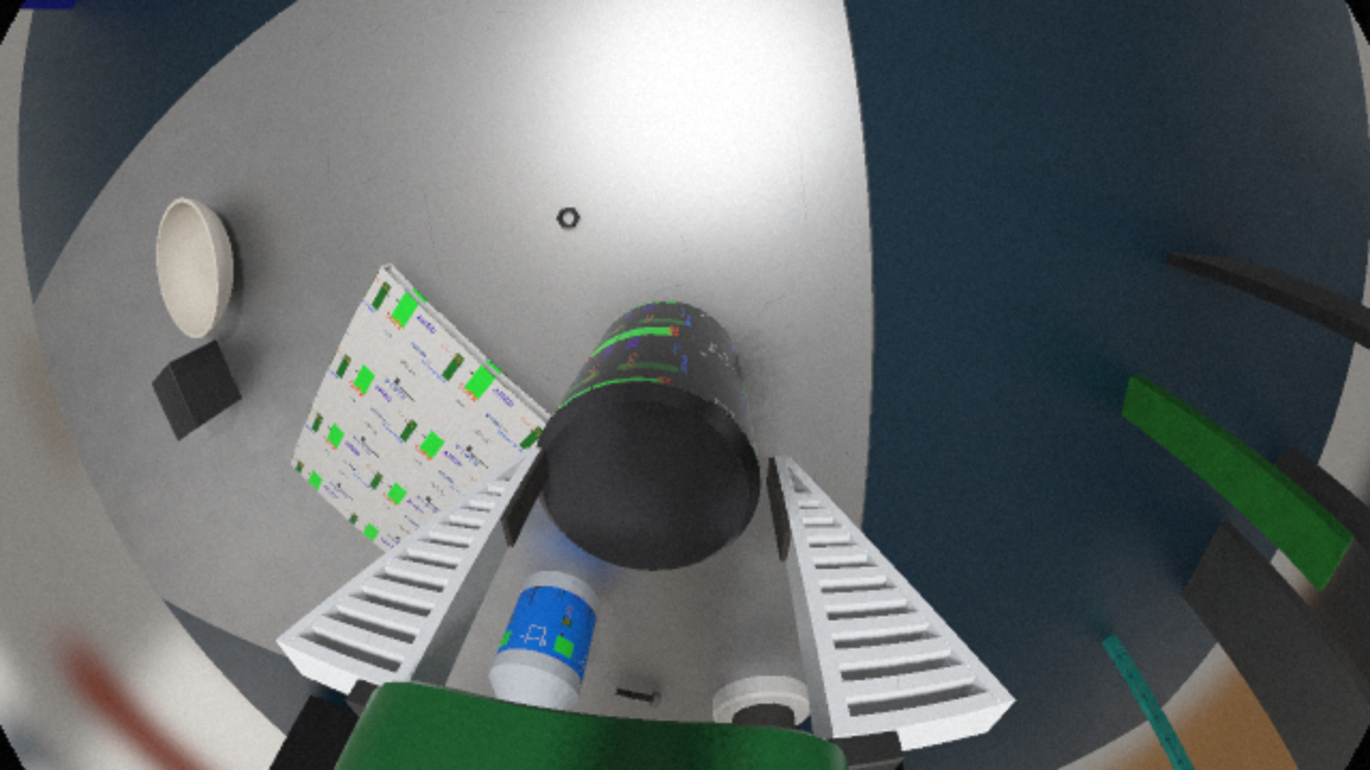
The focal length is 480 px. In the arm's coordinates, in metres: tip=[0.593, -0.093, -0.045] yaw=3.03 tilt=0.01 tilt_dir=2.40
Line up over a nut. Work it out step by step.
Nut: pixel (564, 223)
Going straight down, the gripper lands at: (655, 466)
Gap right in the picture: about -0.055 m
Gap up in the picture: about 0.064 m
Picture right, in the arm's axes = (cos(yaw), sin(yaw)) = (cos(3.03), sin(3.03)) = (-0.994, 0.111)
Picture up, in the arm's axes = (-sin(yaw), cos(yaw)) = (-0.111, -0.994)
Move = gap right * picture right + gap up * picture up = -0.055 * (-0.994, 0.111) + 0.064 * (-0.111, -0.994) = (0.048, -0.070) m
Goal = tip + move = (0.593, -0.093) + (0.048, -0.070) = (0.641, -0.163) m
Length of the move = sqrt(0.048^2 + (-0.070)^2) = 0.085 m
Lined up to begin with (within 0.02 m)? 0.085 >= 0.02, so no
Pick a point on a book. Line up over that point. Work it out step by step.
Book: pixel (409, 416)
Going straight down, the gripper lands at: (655, 466)
Gap right in the picture: about -0.161 m
Gap up in the picture: about -0.040 m (measured in the arm's xy plane; from this camera angle, the point appears above the landing spot)
Picture right, in the arm's axes = (cos(yaw), sin(yaw)) = (cos(3.03), sin(3.03)) = (-0.994, 0.111)
Picture up, in the arm's axes = (-sin(yaw), cos(yaw)) = (-0.111, -0.994)
Move = gap right * picture right + gap up * picture up = -0.161 * (-0.994, 0.111) + (-0.040) * (-0.111, -0.994) = (0.164, 0.022) m
Goal = tip + move = (0.593, -0.093) + (0.164, 0.022) = (0.757, -0.071) m
Length of the move = sqrt(0.164^2 + 0.022^2) = 0.165 m
Lined up to begin with (within 0.02 m)? 0.165 >= 0.02, so no
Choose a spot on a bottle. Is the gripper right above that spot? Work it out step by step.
Bottle: pixel (546, 642)
Going straight down, the gripper lands at: (655, 466)
Gap right in the picture: about -0.076 m
Gap up in the picture: about -0.166 m
Picture right, in the arm's axes = (cos(yaw), sin(yaw)) = (cos(3.03), sin(3.03)) = (-0.994, 0.111)
Picture up, in the arm's axes = (-sin(yaw), cos(yaw)) = (-0.111, -0.994)
Move = gap right * picture right + gap up * picture up = -0.076 * (-0.994, 0.111) + (-0.166) * (-0.111, -0.994) = (0.094, 0.157) m
Goal = tip + move = (0.593, -0.093) + (0.094, 0.157) = (0.687, 0.064) m
Length of the move = sqrt(0.094^2 + 0.157^2) = 0.183 m
Lined up (within 0.02 m)? 0.183 >= 0.02, so no
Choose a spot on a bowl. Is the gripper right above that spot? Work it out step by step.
Bowl: pixel (193, 266)
Going straight down, the gripper lands at: (655, 466)
Gap right in the picture: about -0.377 m
Gap up in the picture: about 0.074 m
Picture right, in the arm's axes = (cos(yaw), sin(yaw)) = (cos(3.03), sin(3.03)) = (-0.994, 0.111)
Picture up, in the arm's axes = (-sin(yaw), cos(yaw)) = (-0.111, -0.994)
Move = gap right * picture right + gap up * picture up = -0.377 * (-0.994, 0.111) + 0.074 * (-0.111, -0.994) = (0.367, -0.115) m
Goal = tip + move = (0.593, -0.093) + (0.367, -0.115) = (0.960, -0.208) m
Length of the move = sqrt(0.367^2 + (-0.115)^2) = 0.385 m
Lined up (within 0.02 m)? 0.385 >= 0.02, so no
